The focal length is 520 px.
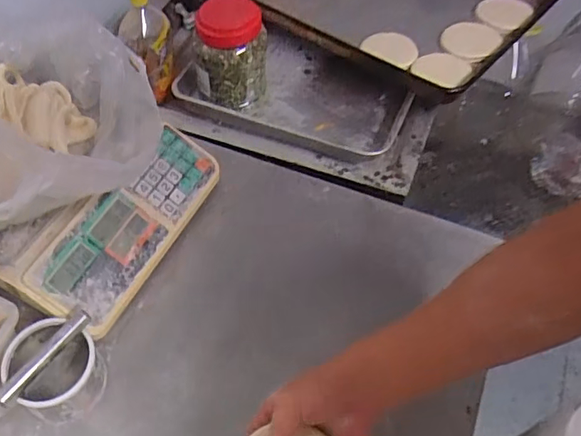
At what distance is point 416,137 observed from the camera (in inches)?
38.99

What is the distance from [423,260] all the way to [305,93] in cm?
43.7

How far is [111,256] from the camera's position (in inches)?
26.80

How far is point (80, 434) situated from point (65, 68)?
48.5cm

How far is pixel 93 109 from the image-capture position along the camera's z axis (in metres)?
0.73

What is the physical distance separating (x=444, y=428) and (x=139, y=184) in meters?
0.51

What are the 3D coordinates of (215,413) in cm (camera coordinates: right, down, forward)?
(-9.3, 23.8, 62.6)

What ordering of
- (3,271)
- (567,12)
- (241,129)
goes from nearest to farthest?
(3,271), (241,129), (567,12)

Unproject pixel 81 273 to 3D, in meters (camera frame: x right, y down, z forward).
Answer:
(-0.275, 0.072, 0.653)

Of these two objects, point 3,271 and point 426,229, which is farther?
point 426,229

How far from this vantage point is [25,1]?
1.03m

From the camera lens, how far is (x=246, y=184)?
0.83m

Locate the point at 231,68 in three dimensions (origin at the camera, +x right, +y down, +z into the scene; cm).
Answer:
(-10.5, -26.0, 89.7)

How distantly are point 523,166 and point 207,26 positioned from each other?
174.8cm

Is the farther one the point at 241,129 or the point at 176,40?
the point at 176,40

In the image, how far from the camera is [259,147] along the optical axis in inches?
37.01

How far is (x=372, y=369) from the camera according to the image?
489 millimetres

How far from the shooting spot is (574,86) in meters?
2.30

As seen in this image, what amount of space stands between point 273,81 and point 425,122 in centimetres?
30.6

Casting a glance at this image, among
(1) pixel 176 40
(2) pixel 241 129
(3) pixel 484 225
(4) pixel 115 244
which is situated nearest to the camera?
(4) pixel 115 244

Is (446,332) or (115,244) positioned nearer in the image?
(446,332)

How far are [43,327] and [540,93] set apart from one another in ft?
7.30

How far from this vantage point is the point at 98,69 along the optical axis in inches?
26.46
